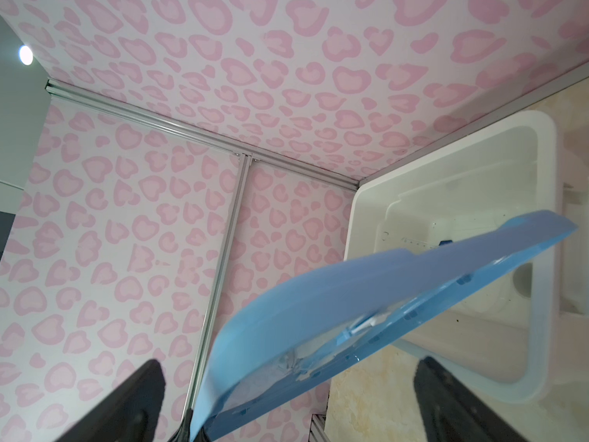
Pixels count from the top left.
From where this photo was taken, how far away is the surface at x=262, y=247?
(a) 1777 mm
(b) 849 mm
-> b
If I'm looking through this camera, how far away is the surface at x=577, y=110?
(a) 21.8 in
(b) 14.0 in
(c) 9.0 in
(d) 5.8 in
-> b
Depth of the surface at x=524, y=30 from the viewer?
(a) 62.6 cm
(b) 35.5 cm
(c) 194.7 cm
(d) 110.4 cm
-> b
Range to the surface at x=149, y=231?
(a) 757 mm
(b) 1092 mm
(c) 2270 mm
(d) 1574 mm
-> a
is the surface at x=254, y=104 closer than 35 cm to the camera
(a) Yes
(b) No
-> b
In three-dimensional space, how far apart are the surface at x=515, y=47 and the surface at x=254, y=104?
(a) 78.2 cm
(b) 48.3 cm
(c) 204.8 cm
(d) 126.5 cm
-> b
